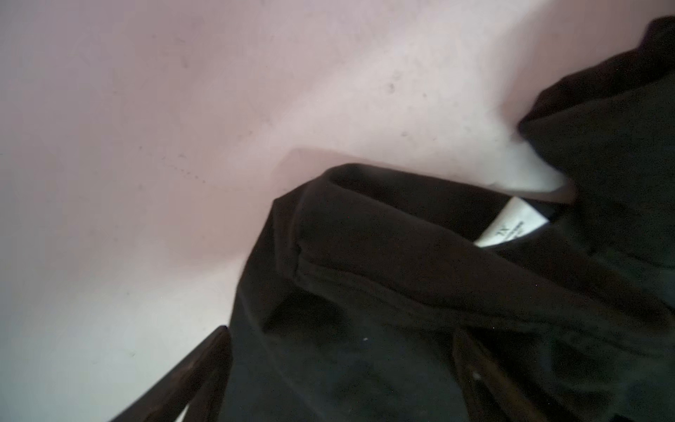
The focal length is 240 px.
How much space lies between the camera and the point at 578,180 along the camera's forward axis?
0.328ft

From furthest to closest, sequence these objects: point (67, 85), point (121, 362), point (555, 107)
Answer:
point (121, 362) → point (67, 85) → point (555, 107)

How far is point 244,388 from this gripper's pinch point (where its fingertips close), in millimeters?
94

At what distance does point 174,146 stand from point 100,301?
11.0 centimetres

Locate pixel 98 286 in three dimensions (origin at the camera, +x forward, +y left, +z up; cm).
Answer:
(15.1, 15.4, -4.7)

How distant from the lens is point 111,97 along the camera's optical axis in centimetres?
13.4

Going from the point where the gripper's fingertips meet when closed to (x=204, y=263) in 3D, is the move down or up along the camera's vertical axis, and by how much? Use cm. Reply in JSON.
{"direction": "up", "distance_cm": 2.0}

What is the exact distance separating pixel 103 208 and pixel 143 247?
0.108ft

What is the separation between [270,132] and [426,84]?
0.270ft

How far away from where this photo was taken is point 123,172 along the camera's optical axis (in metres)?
0.139

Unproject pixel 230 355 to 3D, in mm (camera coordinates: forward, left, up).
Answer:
(95, 44, -56)

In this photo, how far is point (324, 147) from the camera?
4.88 inches

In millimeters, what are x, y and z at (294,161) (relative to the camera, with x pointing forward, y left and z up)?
(127, 23, 23)

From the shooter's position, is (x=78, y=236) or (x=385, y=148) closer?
(x=385, y=148)

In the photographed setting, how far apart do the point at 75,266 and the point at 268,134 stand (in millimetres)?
152

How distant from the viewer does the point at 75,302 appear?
0.155 metres

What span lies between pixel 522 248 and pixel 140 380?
23.9 centimetres

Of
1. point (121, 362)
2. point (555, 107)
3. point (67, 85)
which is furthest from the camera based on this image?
point (121, 362)

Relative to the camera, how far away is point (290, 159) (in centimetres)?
12.7

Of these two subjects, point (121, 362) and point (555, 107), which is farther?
point (121, 362)

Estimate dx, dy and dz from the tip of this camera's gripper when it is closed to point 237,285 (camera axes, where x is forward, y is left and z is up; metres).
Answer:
(0.046, 0.059, 0.008)

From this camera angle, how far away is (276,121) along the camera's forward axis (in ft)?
0.411

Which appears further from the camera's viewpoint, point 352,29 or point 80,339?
point 80,339

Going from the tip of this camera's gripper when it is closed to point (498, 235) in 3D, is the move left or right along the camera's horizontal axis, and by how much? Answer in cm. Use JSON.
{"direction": "right", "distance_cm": 7.6}

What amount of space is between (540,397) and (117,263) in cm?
20.9

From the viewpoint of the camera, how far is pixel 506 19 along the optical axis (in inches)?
4.22

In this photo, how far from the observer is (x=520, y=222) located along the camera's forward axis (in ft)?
0.360
